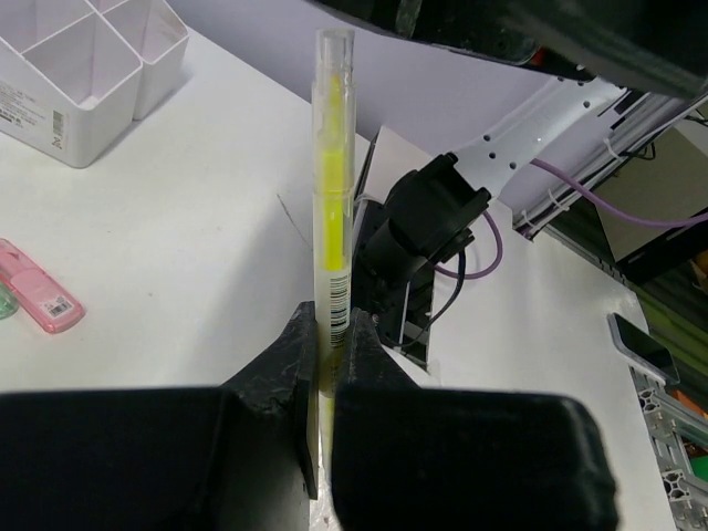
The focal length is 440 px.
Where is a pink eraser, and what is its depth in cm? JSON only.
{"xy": [39, 293], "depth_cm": 29.7}
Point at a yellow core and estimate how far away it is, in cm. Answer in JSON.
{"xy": [334, 199], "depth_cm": 10.0}
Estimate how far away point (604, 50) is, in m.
0.080
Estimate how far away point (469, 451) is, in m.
0.031
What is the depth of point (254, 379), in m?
0.084
